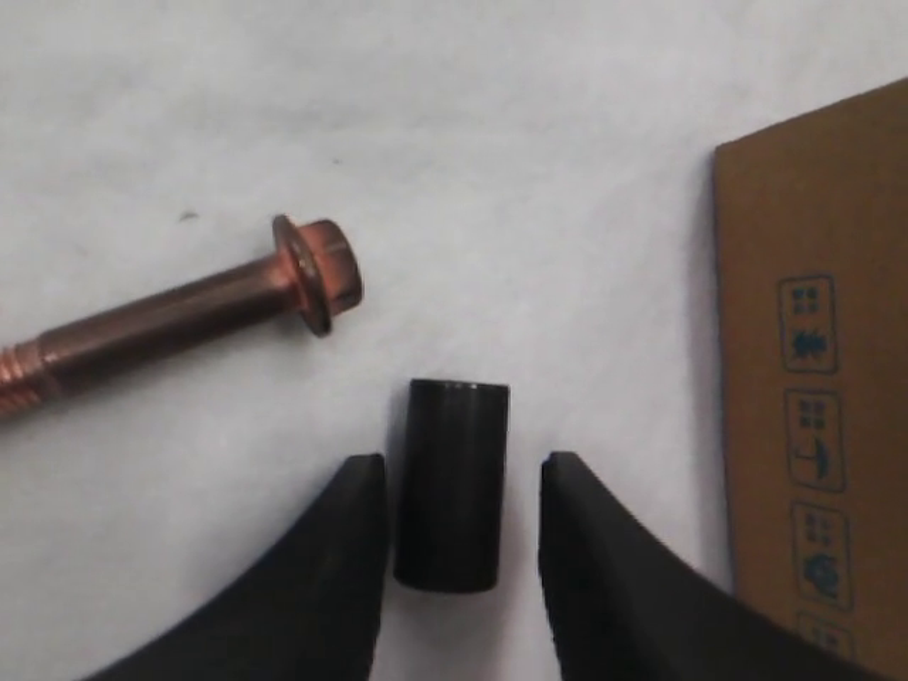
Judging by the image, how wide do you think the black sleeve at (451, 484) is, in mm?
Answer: 18 millimetres
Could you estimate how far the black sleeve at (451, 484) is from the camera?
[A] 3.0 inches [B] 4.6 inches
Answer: B
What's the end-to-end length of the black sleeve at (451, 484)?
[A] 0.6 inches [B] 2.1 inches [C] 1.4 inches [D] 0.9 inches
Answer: C
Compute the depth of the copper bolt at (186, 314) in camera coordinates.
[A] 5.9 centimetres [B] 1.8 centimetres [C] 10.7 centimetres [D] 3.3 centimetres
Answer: C
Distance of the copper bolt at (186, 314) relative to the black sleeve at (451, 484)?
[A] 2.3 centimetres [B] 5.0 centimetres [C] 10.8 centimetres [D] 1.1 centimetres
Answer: B
